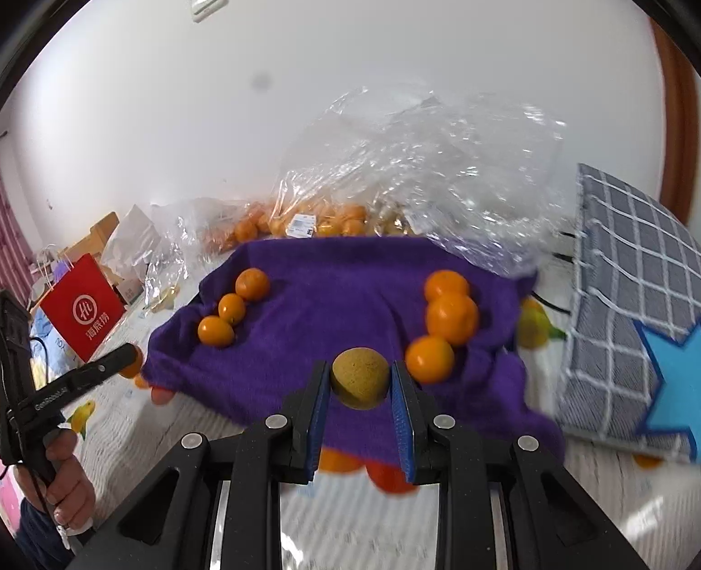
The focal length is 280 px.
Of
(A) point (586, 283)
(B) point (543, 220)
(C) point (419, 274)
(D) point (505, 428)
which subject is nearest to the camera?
(D) point (505, 428)

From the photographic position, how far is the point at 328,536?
11.9cm

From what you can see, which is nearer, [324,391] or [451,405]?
[324,391]

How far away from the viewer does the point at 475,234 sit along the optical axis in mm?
259

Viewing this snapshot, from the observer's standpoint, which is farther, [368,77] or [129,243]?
[129,243]

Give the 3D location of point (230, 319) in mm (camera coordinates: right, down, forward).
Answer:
(-126, 35, 273)

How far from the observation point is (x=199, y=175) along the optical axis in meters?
0.54

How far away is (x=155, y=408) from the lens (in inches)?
8.51

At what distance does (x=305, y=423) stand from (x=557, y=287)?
27.9cm

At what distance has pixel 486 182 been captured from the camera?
25.9cm

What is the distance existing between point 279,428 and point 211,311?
257 mm

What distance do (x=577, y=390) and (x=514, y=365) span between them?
0.05 metres

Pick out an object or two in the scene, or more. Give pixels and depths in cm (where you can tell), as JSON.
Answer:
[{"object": "purple cloth", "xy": [337, 302], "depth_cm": 28.4}, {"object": "yellow-green round fruit", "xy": [359, 382], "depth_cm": 10.6}, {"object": "blue star", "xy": [683, 386]}, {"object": "red paper bag", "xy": [82, 315]}]

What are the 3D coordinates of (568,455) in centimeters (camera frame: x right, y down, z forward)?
(14.1, 10.9, 11.4)

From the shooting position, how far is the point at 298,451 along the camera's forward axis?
0.222 feet

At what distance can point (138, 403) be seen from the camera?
224 mm

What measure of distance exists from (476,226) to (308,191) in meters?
0.26

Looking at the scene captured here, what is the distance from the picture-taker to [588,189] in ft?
0.72
